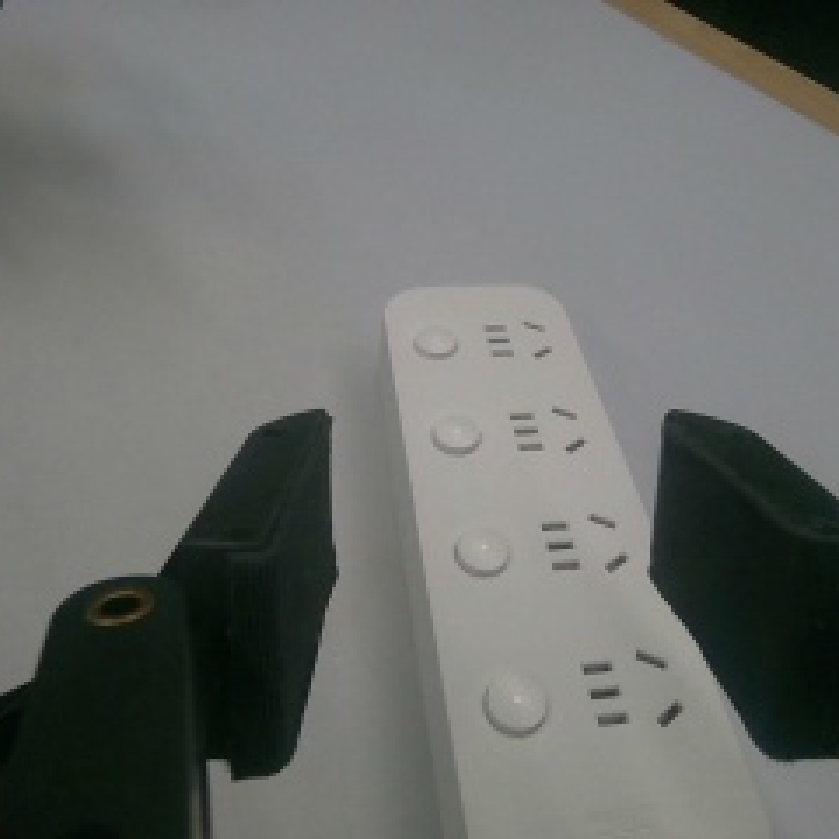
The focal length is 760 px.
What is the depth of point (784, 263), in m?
0.37
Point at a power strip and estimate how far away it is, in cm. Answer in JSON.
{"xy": [578, 725], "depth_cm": 17.6}
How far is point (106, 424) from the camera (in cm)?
26.6
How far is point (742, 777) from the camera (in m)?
0.17
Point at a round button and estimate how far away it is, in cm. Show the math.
Position in the image: (512, 693)
Endpoints: (492, 681), (537, 726)
Span in the image = √((537 - 492)² + (726 - 681)²) = 64 px
Real span ≈ 1.4 cm
Depth = focal length × real span / span in the image = 760 × 1.4 / 64 = 16.6 cm
